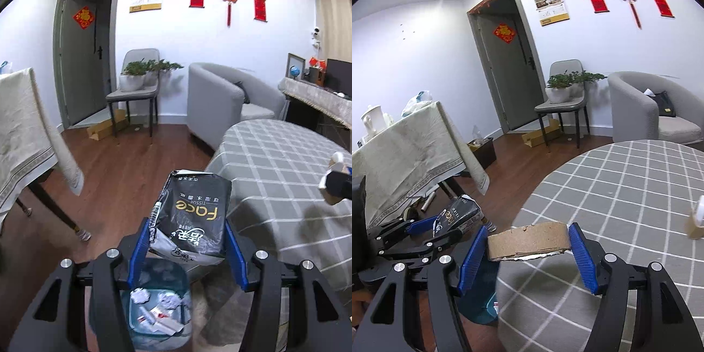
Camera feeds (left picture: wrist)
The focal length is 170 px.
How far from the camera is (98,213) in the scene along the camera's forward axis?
0.798 m

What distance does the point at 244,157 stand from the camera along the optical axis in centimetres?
24.0

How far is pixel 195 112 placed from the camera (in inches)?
45.44

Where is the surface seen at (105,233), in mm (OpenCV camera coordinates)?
(-338, 269, 708)

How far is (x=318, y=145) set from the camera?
0.311m

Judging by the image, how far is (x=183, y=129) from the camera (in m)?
1.580

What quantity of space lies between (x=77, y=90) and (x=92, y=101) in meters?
0.351

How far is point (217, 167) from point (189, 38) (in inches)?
62.17

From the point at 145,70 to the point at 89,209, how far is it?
1071mm

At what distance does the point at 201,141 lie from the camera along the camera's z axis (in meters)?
1.397

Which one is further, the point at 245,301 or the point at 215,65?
the point at 215,65

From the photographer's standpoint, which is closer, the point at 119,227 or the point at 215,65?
the point at 119,227

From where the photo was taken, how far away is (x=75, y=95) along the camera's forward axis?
5.890ft

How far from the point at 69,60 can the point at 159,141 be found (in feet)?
5.766

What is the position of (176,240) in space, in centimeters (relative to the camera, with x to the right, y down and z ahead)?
(0.0, 4.1, 10.1)

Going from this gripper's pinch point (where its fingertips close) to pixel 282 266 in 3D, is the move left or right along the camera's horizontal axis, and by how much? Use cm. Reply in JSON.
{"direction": "right", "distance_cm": 4.7}

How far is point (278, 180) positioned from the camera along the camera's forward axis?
0.647ft

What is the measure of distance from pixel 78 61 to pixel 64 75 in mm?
302

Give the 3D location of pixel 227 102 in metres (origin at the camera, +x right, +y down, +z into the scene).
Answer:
(0.288, -0.420, 0.845)

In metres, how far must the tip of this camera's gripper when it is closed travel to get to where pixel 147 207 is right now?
0.739

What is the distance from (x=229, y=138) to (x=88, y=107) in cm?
248.3

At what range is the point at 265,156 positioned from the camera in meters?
0.246

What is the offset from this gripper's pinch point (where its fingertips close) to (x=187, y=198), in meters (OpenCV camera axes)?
(0.001, -0.021, -0.005)

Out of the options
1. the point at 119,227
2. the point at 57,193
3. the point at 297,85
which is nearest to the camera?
the point at 119,227

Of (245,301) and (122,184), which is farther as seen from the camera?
(122,184)

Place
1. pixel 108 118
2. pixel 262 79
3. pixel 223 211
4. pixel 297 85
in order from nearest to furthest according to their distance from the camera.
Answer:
pixel 223 211 < pixel 297 85 < pixel 262 79 < pixel 108 118

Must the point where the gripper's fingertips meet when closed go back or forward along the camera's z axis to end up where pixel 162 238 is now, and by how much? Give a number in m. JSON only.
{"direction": "back", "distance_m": 0.025}
